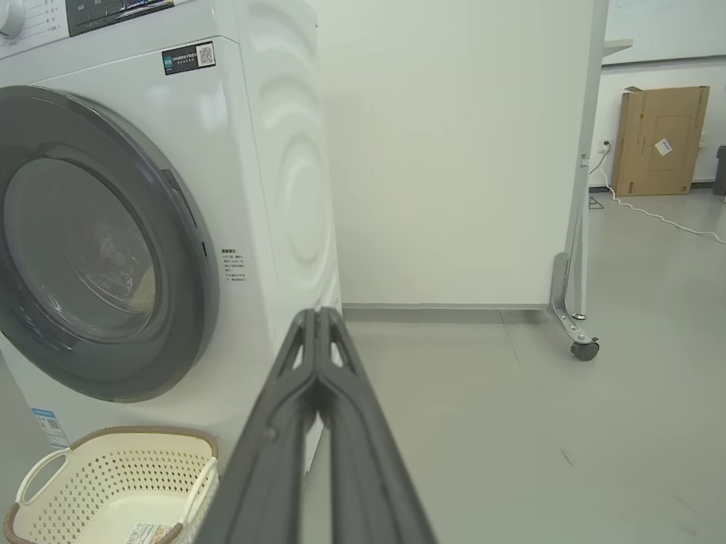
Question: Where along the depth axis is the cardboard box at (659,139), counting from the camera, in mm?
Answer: 2603 millimetres

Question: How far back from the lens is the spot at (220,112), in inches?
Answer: 15.8 inches

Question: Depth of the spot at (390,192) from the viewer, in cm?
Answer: 105.2 centimetres

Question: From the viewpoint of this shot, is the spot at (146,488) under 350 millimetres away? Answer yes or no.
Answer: No

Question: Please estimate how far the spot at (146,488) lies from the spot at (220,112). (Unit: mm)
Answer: 652 millimetres

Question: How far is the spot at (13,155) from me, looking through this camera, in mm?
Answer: 449 millimetres

